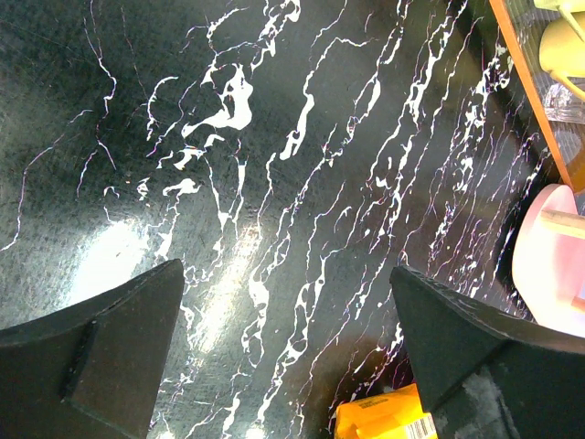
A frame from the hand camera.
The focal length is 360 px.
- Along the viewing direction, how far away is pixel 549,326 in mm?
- 700 millimeters
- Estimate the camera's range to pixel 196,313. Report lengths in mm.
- 250 millimeters
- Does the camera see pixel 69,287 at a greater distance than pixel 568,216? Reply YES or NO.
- NO
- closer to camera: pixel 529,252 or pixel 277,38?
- Pixel 277,38
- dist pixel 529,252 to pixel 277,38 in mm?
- 499 millimeters
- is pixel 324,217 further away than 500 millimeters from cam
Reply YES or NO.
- NO
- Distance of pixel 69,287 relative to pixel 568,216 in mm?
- 589 millimeters
